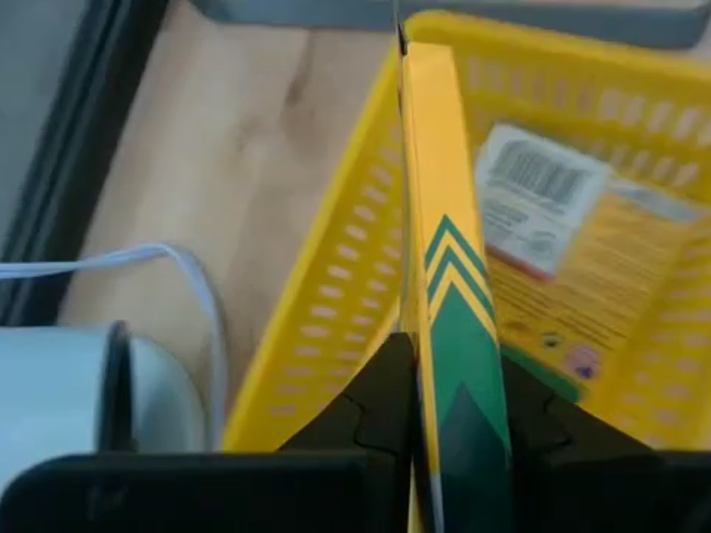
<question>what depth is point (x=576, y=153) at</question>
<answer>roughly 15.0 centimetres</answer>
<question>Determine whether point (x=496, y=307) is positioned farther from the camera than point (x=165, y=240). Answer yes or no.</question>
<answer>no</answer>
<question>How far away from the viewer does point (x=616, y=33) sit?</question>
<answer>roughly 17.3 centimetres</answer>
<question>depth from camera for point (x=157, y=76)</question>
<answer>roughly 26.5 centimetres</answer>
<question>Tell me the distance between the camera and point (x=566, y=347).</question>
<answer>roughly 14.3 centimetres</answer>
<question>Estimate the distance between the camera and point (x=147, y=279).</question>
<answer>roughly 24.5 centimetres</answer>
